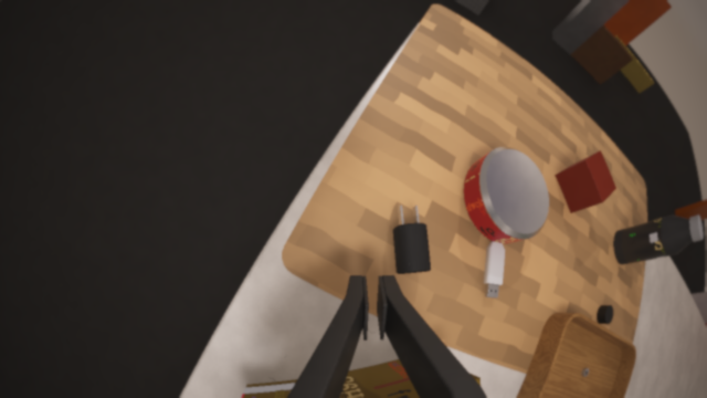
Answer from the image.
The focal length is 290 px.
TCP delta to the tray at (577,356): right by 24.5 cm, then down by 14.3 cm, then forward by 2.6 cm
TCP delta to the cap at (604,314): right by 29.4 cm, then down by 10.8 cm, then forward by 4.8 cm
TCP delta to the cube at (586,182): right by 24.4 cm, then up by 3.9 cm, then forward by 10.3 cm
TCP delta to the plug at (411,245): right by 3.1 cm, then up by 0.4 cm, then forward by 4.8 cm
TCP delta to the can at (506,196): right by 11.7 cm, then up by 3.3 cm, then forward by 7.4 cm
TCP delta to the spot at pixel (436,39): right by 9.3 cm, then up by 18.8 cm, then forward by 21.3 cm
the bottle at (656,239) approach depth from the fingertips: 5.2 cm
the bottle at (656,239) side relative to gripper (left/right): right
